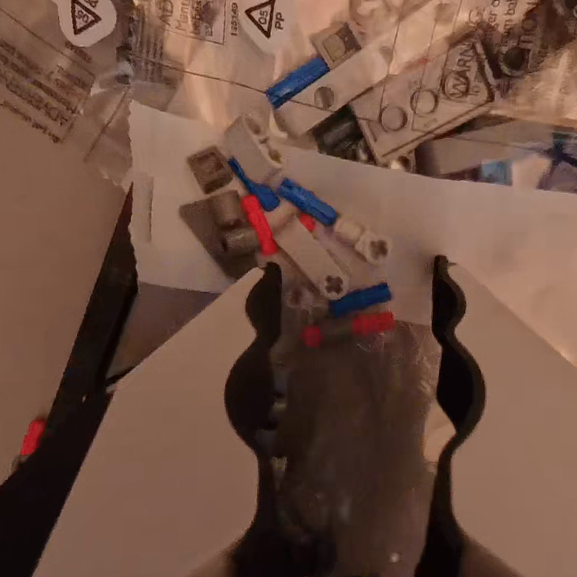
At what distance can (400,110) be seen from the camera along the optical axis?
13.8 centimetres

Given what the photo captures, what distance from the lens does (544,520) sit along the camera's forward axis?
0.068m

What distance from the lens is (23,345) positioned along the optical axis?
0.550 feet

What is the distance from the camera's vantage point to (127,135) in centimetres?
15.9

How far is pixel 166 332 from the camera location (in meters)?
0.162

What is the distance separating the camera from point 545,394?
8.8 cm

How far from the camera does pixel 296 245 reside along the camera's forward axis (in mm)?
150

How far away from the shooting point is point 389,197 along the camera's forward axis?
0.144 meters

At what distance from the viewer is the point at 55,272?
0.541ft
